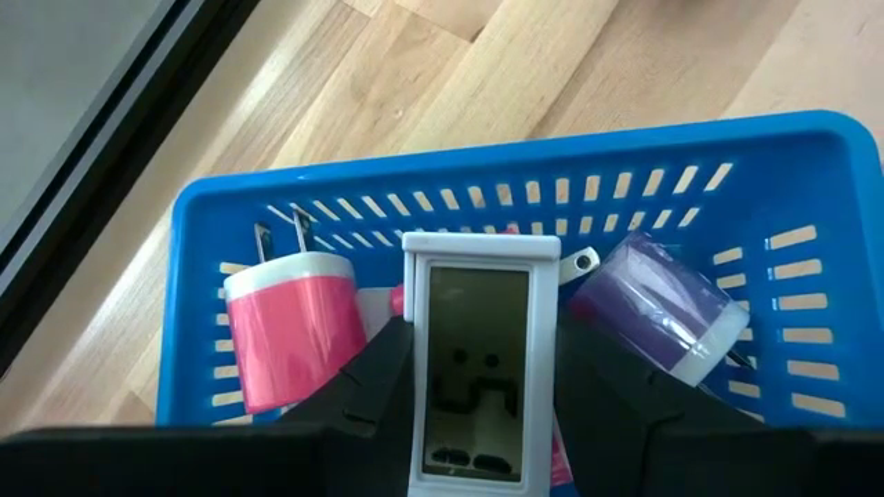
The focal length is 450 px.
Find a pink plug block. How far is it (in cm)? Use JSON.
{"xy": [293, 332], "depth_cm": 10.6}
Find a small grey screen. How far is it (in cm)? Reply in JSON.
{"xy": [477, 351], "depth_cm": 9.2}
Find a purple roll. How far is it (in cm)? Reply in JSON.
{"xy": [662, 307], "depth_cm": 11.1}
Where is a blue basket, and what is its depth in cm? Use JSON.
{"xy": [525, 181], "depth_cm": 10.2}
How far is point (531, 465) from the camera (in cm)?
8.8
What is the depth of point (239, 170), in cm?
18.1
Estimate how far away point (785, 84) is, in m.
0.138
